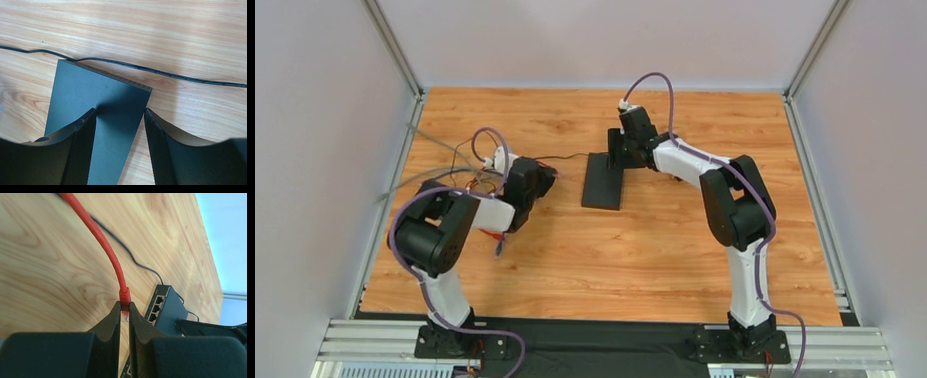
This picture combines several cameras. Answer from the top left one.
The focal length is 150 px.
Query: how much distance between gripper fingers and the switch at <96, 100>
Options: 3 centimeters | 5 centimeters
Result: 3 centimeters
